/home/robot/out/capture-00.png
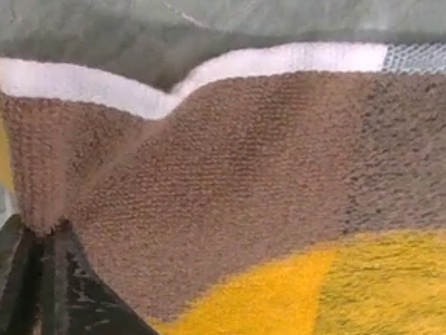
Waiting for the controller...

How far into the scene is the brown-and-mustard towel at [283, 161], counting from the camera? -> 17.0 centimetres
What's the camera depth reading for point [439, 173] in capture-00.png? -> 18.8 centimetres
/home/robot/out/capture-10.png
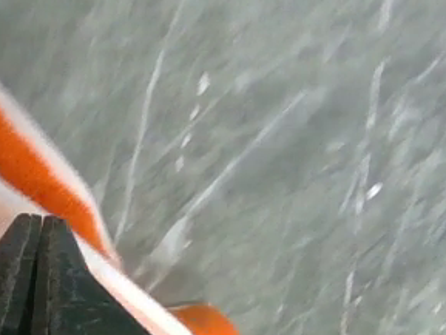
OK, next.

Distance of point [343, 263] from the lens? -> 34.3 centimetres
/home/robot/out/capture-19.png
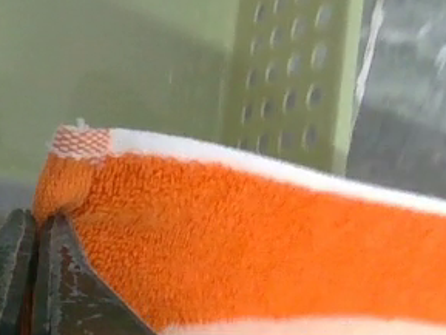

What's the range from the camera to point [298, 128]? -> 25.4 centimetres
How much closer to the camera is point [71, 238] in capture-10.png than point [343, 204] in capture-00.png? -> 6.0 centimetres
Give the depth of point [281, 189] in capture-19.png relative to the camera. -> 18.4 centimetres
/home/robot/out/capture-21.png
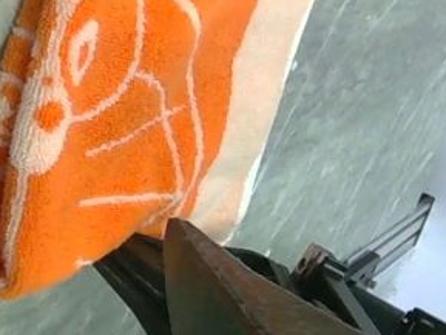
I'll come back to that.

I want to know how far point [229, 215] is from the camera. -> 39.6 centimetres
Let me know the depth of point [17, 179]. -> 21.0 centimetres
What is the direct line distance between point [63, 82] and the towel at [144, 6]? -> 4.0 centimetres
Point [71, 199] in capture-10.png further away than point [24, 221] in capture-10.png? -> yes
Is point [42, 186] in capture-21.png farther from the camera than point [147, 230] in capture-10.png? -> no
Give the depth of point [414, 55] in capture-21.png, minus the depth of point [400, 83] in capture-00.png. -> 44.0 centimetres
